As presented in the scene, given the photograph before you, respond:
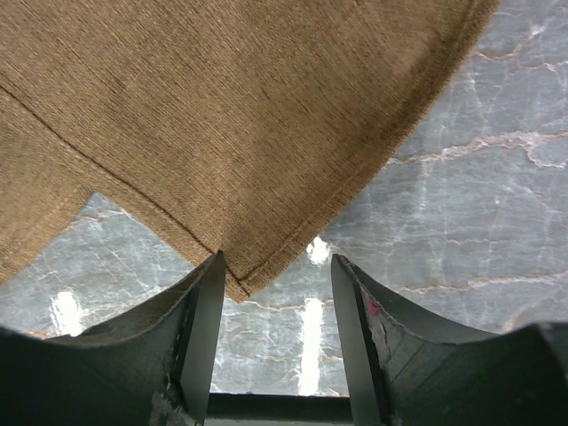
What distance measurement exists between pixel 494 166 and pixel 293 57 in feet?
0.318

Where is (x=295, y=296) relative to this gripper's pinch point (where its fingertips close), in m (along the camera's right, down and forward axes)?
(0.008, 0.021, 0.027)

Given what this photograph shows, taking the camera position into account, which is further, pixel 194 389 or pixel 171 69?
pixel 171 69

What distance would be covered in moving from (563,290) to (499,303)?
3.1cm

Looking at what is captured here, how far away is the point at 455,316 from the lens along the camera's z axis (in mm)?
181

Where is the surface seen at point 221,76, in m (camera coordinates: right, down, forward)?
(-0.024, -0.053, 0.134)

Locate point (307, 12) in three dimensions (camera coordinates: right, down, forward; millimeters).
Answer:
(9, -73, 125)

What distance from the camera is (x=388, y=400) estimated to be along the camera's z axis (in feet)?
0.238

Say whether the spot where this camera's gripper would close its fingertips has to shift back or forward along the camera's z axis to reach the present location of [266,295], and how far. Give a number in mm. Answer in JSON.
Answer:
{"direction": "forward", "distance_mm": 27}

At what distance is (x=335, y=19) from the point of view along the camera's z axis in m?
0.125

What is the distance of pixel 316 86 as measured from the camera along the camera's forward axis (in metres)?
0.135

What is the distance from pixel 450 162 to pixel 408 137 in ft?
0.073

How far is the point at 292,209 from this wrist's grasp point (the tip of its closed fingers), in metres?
0.024

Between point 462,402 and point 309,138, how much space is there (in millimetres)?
110

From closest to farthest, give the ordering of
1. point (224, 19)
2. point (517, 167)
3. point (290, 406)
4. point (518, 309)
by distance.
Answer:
point (224, 19) → point (517, 167) → point (518, 309) → point (290, 406)

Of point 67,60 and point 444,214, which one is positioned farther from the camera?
point 444,214

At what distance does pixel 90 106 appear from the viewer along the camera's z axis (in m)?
0.138

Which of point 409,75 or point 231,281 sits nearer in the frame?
point 409,75

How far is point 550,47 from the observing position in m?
0.129

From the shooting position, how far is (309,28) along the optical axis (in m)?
0.127

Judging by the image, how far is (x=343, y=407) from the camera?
8.23 inches

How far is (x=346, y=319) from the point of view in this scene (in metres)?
0.115

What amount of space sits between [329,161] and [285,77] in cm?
3.8

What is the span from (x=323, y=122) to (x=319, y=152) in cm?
1.2

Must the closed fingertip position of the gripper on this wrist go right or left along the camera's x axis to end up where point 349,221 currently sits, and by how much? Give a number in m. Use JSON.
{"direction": "right", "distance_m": 0.032}

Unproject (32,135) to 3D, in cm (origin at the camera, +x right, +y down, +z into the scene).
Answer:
(-10.4, -3.3, 14.3)

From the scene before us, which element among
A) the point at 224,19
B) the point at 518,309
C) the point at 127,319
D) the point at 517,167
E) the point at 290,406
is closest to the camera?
the point at 127,319
